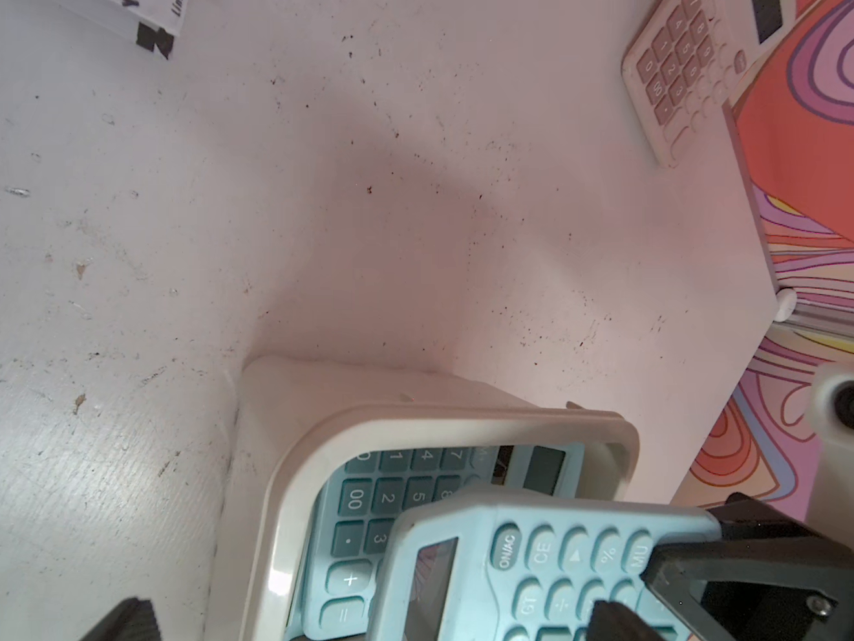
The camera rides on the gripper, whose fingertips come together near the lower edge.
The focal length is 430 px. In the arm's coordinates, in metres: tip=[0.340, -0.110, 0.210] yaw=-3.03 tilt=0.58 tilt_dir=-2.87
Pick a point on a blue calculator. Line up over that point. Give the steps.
Blue calculator: pixel (383, 483)
Where the gripper would land: (306, 499)
Error right in the image ≈ 0.053 m
Error up in the image ≈ -0.039 m, after correcting for the viewing angle (in raw pixels, the point is above the landing spot)
Image right, in the arm's axes = (cos(yaw), sin(yaw)) = (cos(-3.03), sin(-3.03)) = (-0.994, -0.111)
Image up, in the arm's axes = (-sin(yaw), cos(yaw)) = (0.111, -0.994)
Move = error right * image right + error up * image up = 0.053 * (-0.994, -0.111) + (-0.039) * (0.111, -0.994) = (-0.057, 0.033) m
Goal = tip + move = (0.340, -0.110) + (-0.057, 0.033) = (0.283, -0.077) m
Distance to move = sqrt((-0.057)^2 + 0.033^2) = 0.066 m
Lined up before moving (within 0.02 m)? 0.066 >= 0.02, so no
